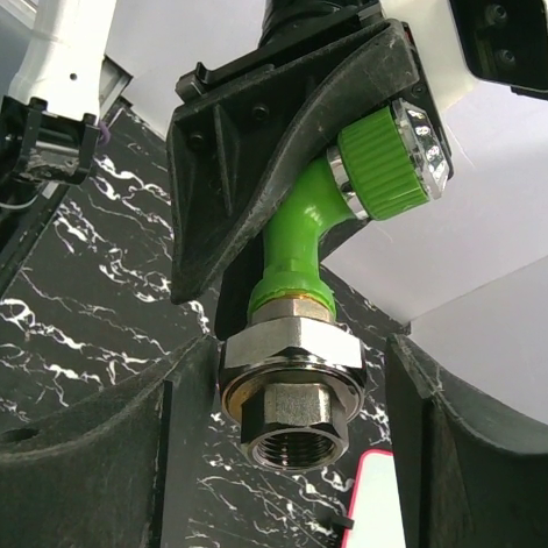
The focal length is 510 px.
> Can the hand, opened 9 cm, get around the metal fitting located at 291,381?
yes
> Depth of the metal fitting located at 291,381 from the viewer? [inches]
approximately 5.0 in
